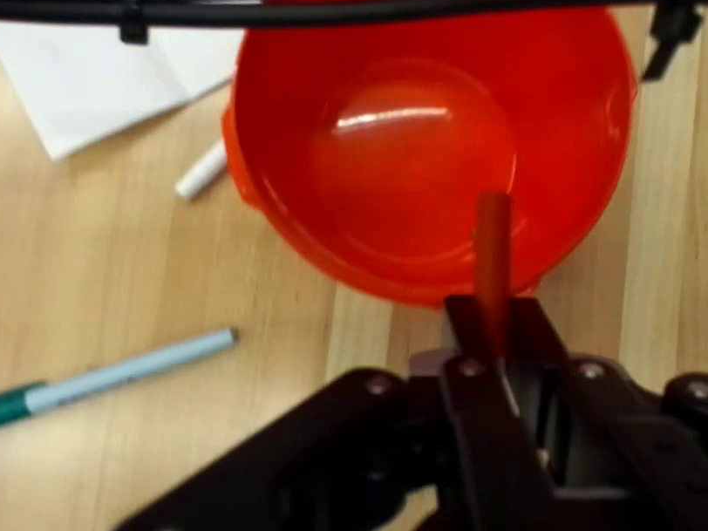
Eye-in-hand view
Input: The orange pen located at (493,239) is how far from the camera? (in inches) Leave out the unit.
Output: 6.3
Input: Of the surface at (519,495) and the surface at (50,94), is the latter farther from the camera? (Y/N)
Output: Y.
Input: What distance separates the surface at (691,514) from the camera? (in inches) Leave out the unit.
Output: 3.1
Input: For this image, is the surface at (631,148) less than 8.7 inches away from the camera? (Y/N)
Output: N.
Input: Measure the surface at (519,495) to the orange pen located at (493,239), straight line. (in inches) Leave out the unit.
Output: 3.3
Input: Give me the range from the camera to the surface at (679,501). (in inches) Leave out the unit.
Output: 3.2
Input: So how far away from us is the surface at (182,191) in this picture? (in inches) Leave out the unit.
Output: 11.8
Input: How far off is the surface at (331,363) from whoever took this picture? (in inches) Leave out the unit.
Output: 11.6
